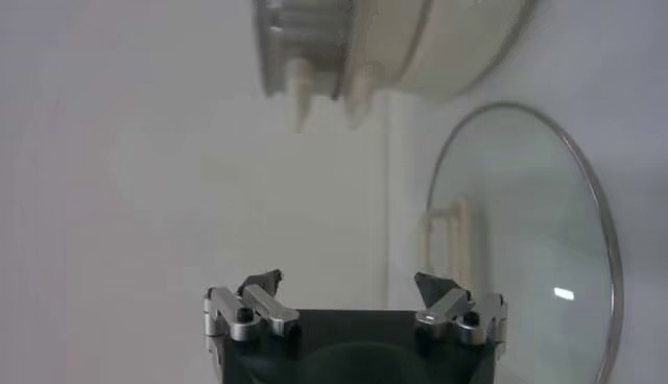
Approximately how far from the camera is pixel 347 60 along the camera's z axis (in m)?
0.297

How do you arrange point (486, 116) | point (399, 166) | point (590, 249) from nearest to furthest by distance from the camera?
point (590, 249) < point (486, 116) < point (399, 166)

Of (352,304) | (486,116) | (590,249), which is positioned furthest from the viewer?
(352,304)

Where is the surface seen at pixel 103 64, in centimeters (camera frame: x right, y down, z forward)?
(-40.6, -22.6, 59.5)

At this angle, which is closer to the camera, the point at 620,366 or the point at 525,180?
the point at 620,366

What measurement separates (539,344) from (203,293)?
0.552 meters

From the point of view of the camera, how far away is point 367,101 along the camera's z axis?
31.8 centimetres

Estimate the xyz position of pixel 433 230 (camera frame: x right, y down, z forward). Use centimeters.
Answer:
(13.0, 4.9, 45.5)

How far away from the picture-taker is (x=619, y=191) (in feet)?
0.696

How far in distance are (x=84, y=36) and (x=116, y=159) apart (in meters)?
0.216

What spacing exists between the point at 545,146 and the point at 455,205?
10.7 cm

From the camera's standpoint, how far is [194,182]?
63.2 cm

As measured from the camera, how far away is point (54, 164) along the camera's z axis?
59.0cm

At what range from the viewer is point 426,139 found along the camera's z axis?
1.613 ft

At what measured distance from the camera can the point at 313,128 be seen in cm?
65.9

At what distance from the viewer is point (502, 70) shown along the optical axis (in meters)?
0.319

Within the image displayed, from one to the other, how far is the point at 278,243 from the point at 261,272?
0.064m

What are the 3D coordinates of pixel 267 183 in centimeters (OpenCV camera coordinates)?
(-12.8, -1.9, 65.1)

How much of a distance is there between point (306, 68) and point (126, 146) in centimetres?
46.5

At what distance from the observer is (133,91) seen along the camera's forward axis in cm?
60.7

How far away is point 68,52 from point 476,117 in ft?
2.193

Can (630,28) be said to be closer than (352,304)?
Yes

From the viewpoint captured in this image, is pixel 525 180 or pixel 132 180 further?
pixel 132 180
